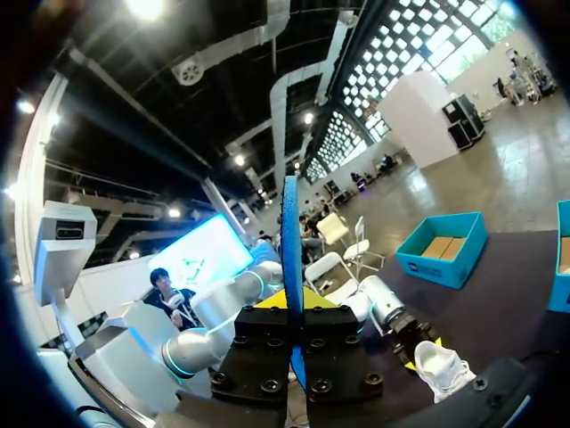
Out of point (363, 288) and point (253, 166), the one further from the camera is point (253, 166).
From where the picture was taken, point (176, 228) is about 6.54 meters away.
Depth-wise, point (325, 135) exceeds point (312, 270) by 6.12 meters.
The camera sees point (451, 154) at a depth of 3.84 meters.
